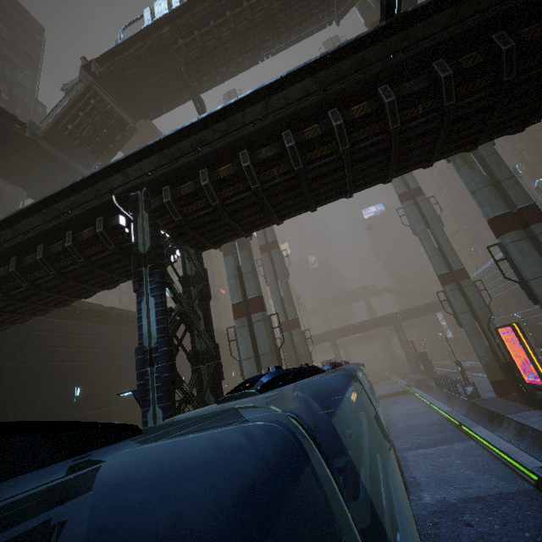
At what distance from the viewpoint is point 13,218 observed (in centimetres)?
938

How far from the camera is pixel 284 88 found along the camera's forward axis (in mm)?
7367

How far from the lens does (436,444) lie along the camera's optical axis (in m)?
17.6

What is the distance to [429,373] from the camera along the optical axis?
142 ft

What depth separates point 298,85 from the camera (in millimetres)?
7391

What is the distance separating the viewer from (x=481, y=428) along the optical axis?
16.1 metres

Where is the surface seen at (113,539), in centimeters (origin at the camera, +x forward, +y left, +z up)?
(226, 131, -223)

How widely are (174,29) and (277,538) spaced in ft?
89.0

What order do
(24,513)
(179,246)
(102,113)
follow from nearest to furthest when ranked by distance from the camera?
(179,246), (24,513), (102,113)

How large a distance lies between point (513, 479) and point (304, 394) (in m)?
10.2

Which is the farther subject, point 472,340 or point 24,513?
point 472,340

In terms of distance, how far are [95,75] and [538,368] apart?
3637 cm

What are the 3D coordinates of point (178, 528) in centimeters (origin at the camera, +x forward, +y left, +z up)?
(212, 73, -202)

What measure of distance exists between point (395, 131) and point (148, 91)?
77.2 feet

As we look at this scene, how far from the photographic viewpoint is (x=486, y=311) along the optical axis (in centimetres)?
2219

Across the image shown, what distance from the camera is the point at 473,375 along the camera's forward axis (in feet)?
111

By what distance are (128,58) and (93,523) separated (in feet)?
89.7

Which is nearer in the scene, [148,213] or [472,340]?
[148,213]

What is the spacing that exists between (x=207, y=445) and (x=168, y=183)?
806cm

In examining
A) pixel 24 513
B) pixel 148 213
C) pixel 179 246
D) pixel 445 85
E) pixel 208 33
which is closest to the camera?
pixel 445 85

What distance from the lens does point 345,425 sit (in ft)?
21.0

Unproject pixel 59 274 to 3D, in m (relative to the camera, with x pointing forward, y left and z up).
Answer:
(9.80, 7.64, -0.14)
